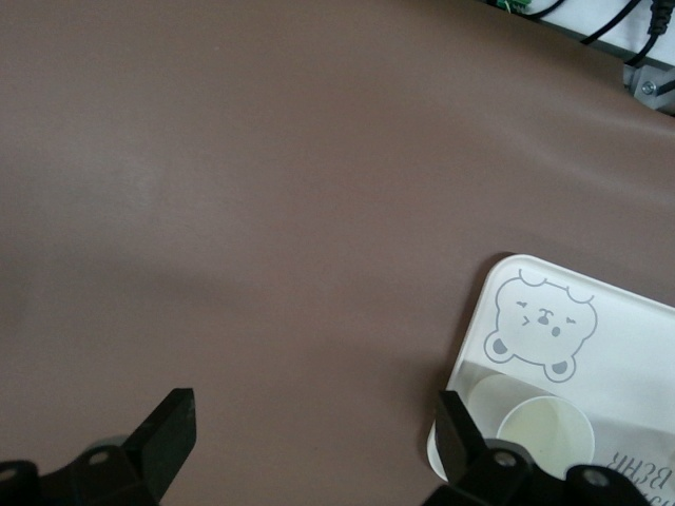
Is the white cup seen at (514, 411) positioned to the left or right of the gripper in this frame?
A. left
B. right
B
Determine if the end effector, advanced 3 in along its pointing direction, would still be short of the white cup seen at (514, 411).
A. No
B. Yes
B
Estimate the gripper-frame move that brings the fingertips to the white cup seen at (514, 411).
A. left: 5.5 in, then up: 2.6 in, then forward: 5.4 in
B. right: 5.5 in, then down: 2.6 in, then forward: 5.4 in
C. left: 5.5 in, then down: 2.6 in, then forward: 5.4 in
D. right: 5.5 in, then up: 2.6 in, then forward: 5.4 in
B
